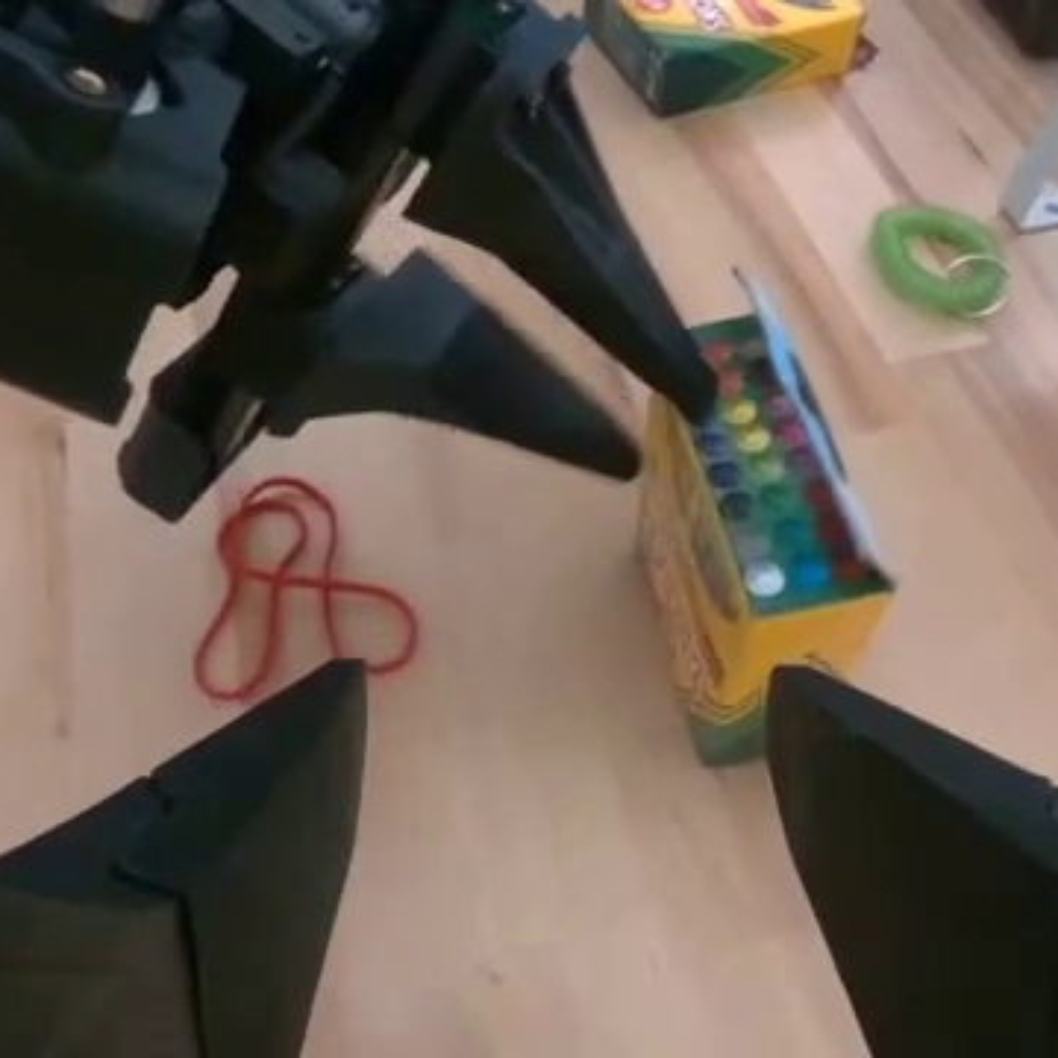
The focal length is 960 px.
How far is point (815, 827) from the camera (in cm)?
9.4
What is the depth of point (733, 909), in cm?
23.7
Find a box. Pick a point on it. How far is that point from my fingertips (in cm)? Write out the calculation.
Where the fingertips would meet: at (586, 698), depth: about 10.9 cm
Box: at (700, 54), depth: about 38.6 cm
Ahead = object depth - fingertip depth = 38.6 - 10.9 = 27.7 cm
Right of the fingertips: about 7.4 cm
Down from the fingertips: about -21.4 cm
Distance = sqrt(ahead^2 + right^2 + down^2) = sqrt(27.7^2 + 7.4^2 + (-21.4)^2) = 35.8 cm
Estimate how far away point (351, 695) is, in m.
0.095
